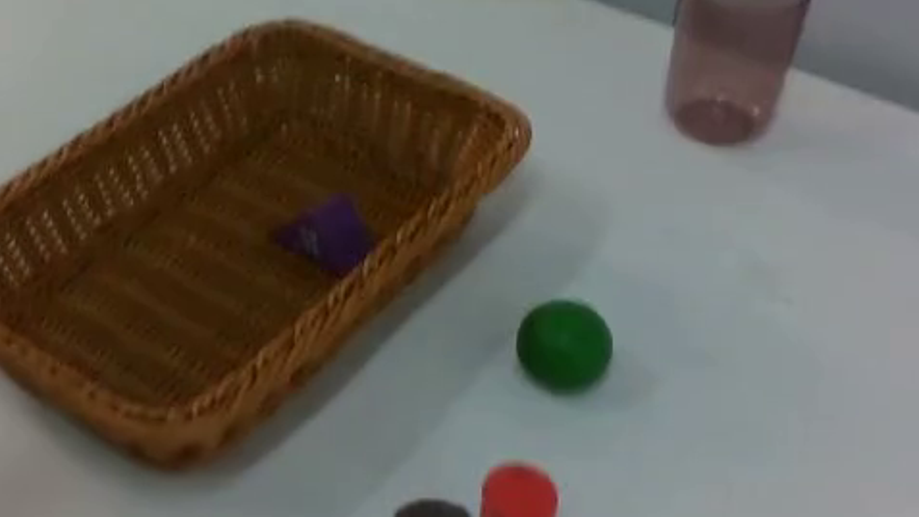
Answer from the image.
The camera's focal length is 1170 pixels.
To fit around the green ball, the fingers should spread 4 cm.
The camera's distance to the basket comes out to 63 cm.
